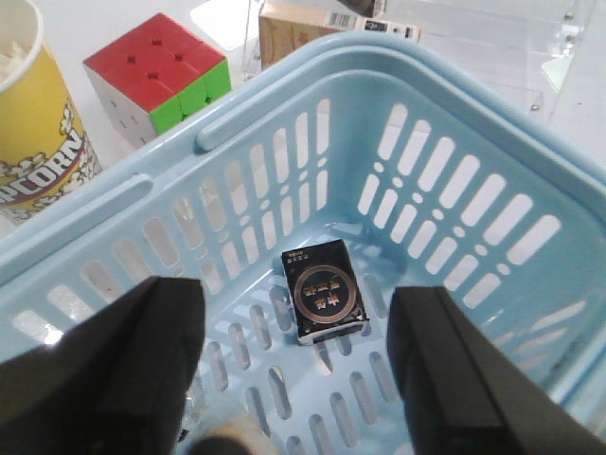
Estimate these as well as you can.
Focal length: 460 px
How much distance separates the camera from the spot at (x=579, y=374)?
Somewhere near 19.0 cm.
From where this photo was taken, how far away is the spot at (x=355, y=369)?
Estimated at 36.1 cm.
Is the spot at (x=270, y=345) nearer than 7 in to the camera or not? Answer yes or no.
no
